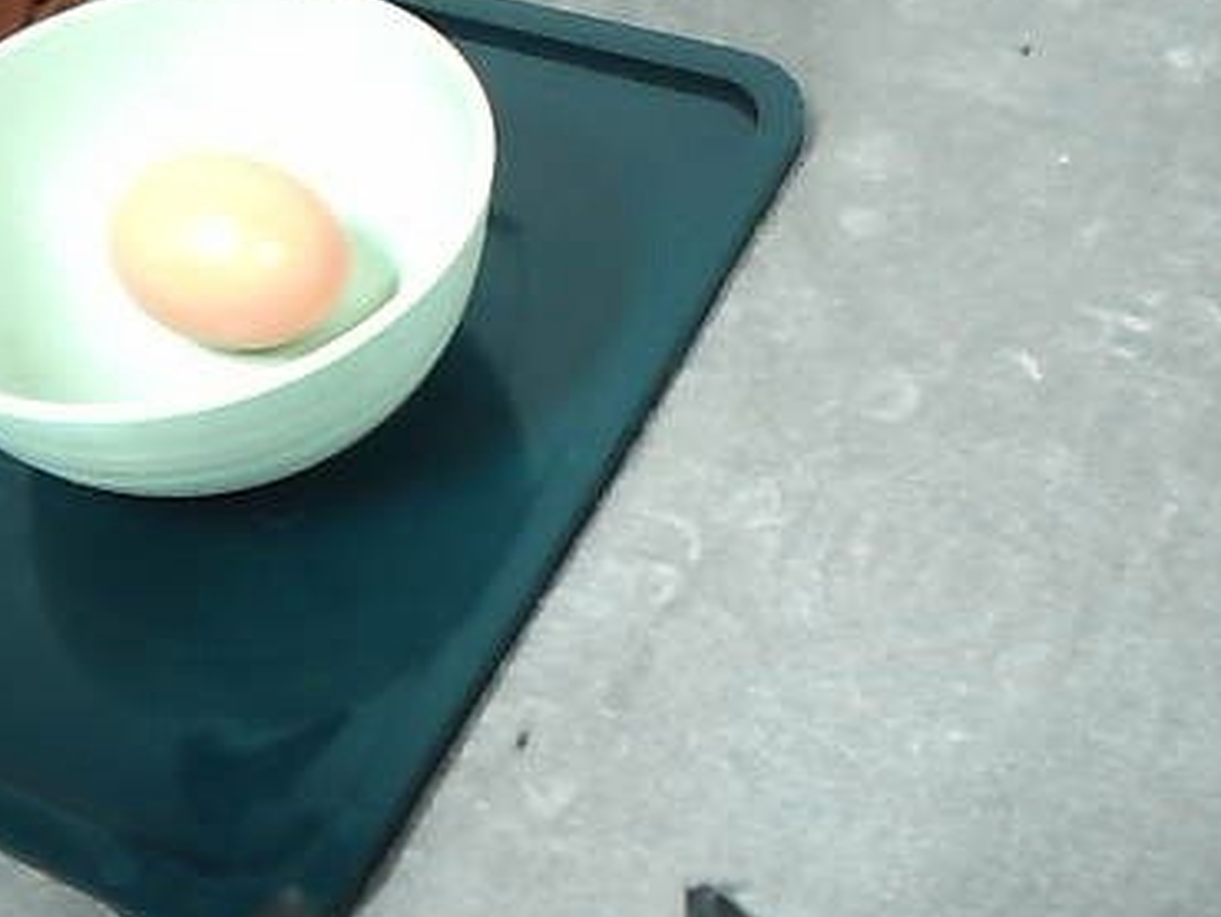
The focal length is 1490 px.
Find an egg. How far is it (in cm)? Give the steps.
Location: (233, 253)
Edges: (121, 195), (337, 303)
Apparent span = sqrt((337 - 121)^2 + (303 - 195)^2) = 241 px
Real span: about 5.6 cm
Distance from the camera = focal length * real span / apparent span = 1490 * 5.6 / 241 = 34.6 cm
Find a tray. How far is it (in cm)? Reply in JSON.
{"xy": [193, 703], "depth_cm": 30.5}
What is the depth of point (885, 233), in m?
0.365
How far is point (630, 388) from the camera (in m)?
0.337
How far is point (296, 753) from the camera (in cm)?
29.5
